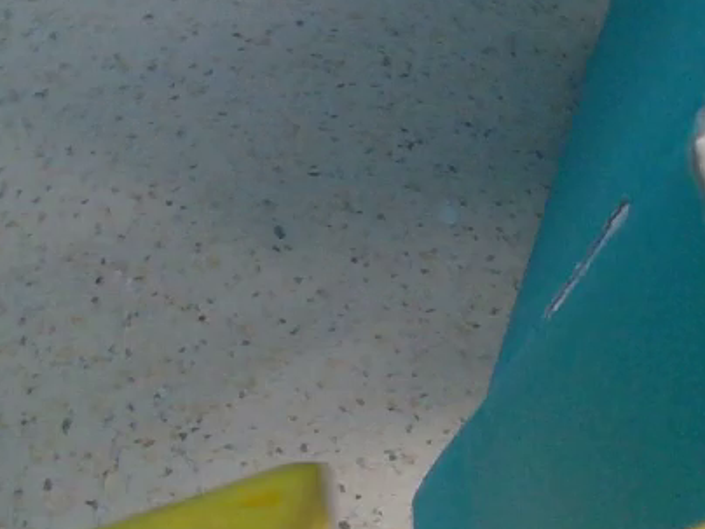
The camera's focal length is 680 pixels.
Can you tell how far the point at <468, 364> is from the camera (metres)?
It's about 0.242 metres away.

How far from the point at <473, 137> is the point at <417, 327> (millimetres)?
approx 82 millimetres

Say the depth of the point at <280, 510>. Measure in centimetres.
I'd estimate 7.7 centimetres.

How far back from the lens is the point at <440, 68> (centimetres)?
27.9 centimetres, roughly.

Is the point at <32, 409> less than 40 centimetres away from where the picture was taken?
yes

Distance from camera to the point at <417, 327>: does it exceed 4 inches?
yes

